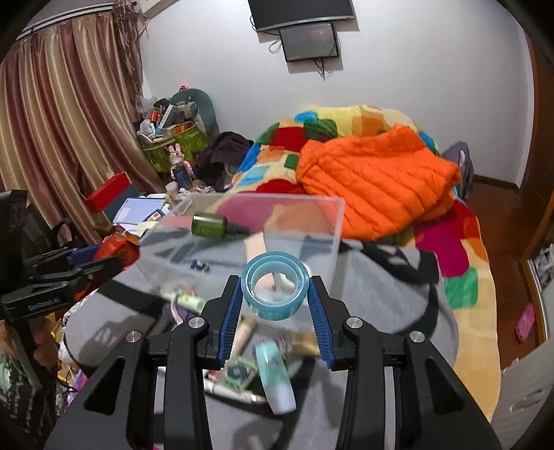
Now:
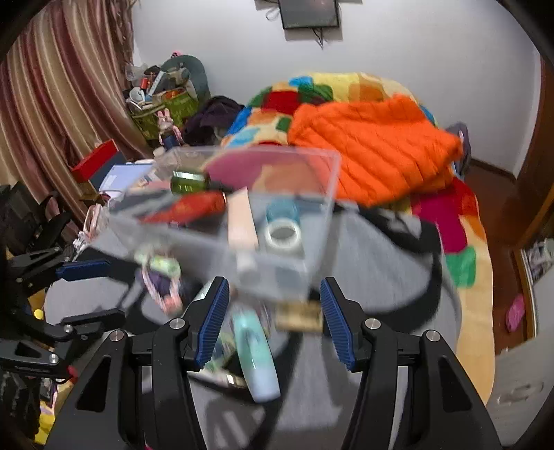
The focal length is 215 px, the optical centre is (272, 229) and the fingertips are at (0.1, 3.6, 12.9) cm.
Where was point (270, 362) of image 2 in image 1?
[287, 381]
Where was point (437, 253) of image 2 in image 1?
[434, 282]
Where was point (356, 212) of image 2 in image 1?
[360, 249]
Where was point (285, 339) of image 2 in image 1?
[299, 363]
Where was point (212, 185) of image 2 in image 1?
[229, 228]
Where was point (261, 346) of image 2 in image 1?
[280, 369]
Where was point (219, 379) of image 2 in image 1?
[243, 397]
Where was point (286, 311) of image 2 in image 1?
[301, 340]
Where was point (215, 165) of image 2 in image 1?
[230, 208]
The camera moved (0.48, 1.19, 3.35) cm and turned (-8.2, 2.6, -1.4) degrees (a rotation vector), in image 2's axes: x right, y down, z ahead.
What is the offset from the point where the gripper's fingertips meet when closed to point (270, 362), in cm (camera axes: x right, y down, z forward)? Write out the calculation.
In image 1: (287, 381)
Lens distortion: too large to triangulate
Depth by eye ≈ 13.9 cm
Right of the camera ≈ -0.1 cm
Down from the camera ≈ 10.0 cm
Offset = (right, down, depth) − fingertips = (-0.1, 10.0, 13.9) − (0.1, 3.6, 12.9) = (-0.2, 6.4, 1.0) cm
Would closing now pinch that exact spot? no
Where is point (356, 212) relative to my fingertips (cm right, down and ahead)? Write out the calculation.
In image 1: (360, 249)
Lens distortion: small
Without the rotation = (360, 249) rotated by (8.2, -2.6, 1.4) degrees = (348, 220)
Disparity in x = 348 − 356 = -8 px, too small to triangulate
Depth by eye ≈ 24.7 cm
Right of the camera ≈ 10.3 cm
Down from the camera ≈ -2.2 cm
Offset = (right, down, depth) − fingertips = (10.3, -2.2, 24.7) − (0.1, 3.6, 12.9) = (10.2, -5.8, 11.8) cm
Would closing now pinch that exact spot? no
